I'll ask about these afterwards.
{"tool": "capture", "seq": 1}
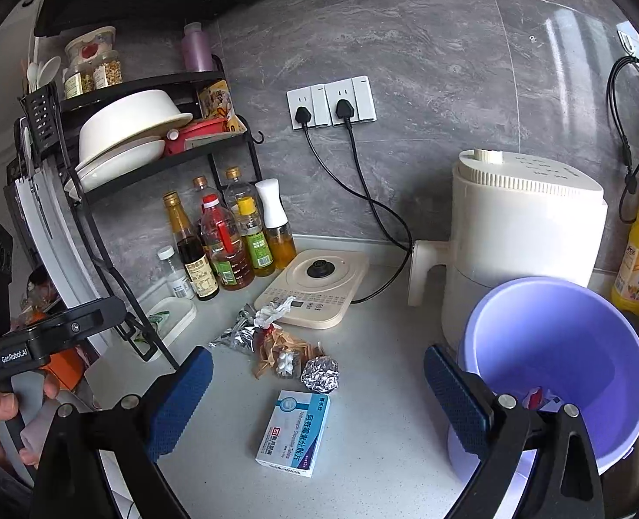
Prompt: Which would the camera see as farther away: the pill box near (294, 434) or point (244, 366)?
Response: point (244, 366)

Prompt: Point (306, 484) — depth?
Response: 21.1 cm

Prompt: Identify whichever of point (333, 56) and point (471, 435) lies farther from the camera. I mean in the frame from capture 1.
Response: point (333, 56)

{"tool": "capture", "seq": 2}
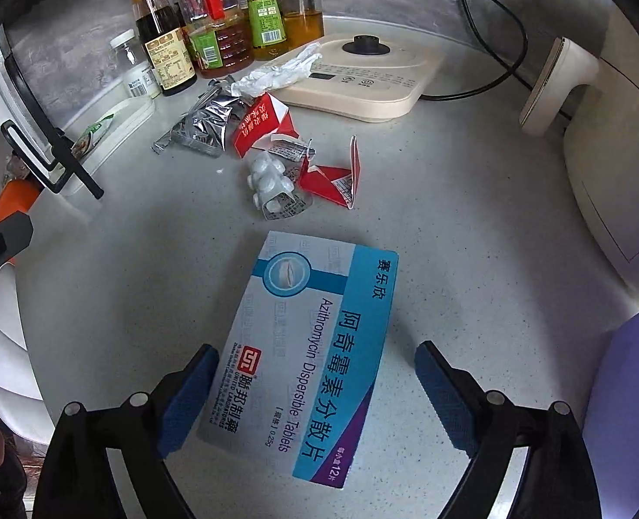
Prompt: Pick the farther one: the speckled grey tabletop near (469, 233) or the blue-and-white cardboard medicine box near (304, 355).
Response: the speckled grey tabletop

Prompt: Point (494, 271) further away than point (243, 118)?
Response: no

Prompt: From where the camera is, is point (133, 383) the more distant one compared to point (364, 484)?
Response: yes

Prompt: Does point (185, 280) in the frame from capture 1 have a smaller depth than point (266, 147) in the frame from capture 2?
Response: no

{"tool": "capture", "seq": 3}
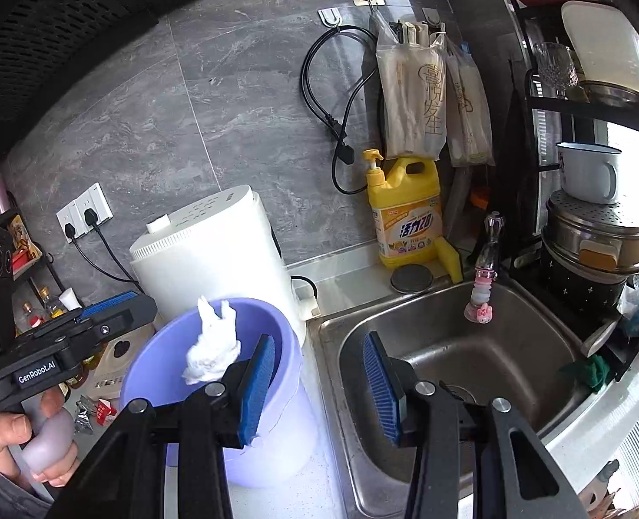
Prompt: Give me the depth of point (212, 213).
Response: 29.1 cm

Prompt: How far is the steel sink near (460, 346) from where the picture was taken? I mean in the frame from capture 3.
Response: 47.9 cm

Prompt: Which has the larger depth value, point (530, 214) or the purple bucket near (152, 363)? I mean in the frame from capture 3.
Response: point (530, 214)

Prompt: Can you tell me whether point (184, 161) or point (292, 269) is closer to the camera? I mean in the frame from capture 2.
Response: point (292, 269)

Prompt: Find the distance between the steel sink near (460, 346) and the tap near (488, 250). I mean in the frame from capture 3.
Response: 24.2 cm

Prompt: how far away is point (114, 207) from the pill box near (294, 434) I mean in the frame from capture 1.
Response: 53.6 cm

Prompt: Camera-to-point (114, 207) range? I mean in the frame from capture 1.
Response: 43.2 cm

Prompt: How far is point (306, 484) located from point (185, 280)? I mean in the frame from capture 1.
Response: 48.7 cm

